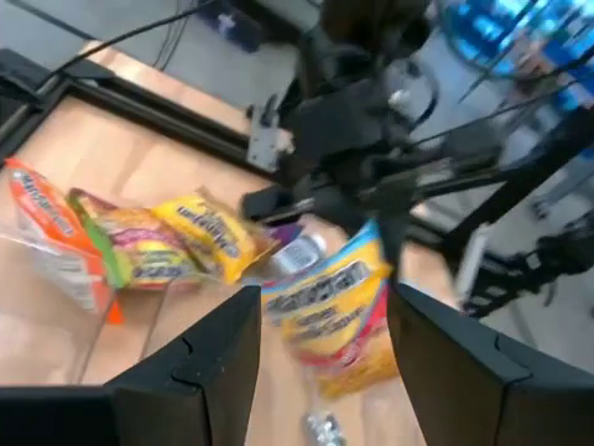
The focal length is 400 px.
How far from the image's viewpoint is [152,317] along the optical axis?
415mm

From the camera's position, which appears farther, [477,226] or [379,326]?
[477,226]

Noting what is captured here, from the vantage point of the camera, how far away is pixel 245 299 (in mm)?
94

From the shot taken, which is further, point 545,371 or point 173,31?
point 173,31

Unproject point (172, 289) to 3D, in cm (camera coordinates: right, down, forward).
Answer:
(-13.5, 7.2, 42.9)

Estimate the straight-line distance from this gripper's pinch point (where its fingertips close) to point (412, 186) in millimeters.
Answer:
170

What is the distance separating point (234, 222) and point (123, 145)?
0.210 meters

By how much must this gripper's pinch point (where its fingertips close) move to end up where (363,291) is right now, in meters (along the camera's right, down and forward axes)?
(0.035, 0.023, 0.143)

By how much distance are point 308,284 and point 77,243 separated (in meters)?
0.190

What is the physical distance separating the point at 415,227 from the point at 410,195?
0.574m

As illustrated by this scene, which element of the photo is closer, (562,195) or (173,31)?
(173,31)

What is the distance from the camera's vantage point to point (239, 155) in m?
0.657

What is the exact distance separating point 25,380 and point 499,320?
252.3 centimetres

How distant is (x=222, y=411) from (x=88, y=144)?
54.6 cm

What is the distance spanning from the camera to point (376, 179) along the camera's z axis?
0.271 meters

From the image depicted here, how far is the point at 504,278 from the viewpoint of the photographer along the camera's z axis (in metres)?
0.867

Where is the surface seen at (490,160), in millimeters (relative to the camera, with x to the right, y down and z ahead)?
(125, -41, 263)

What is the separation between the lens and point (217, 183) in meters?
0.606

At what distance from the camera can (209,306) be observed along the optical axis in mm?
461

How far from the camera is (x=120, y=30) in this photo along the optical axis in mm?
2405

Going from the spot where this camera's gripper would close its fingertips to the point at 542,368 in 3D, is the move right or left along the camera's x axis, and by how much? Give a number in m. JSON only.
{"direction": "right", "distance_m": 0.031}

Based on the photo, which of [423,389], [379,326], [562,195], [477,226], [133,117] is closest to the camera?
[423,389]

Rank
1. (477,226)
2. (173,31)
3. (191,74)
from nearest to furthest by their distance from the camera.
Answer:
(477,226) < (191,74) < (173,31)

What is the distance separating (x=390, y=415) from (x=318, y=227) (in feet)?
0.991

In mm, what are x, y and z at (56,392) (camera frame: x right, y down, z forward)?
(-21, 15, 34)

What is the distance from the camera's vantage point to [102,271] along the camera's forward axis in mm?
333

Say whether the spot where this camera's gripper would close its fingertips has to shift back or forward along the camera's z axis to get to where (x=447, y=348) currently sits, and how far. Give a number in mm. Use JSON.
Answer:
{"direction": "back", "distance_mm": 36}
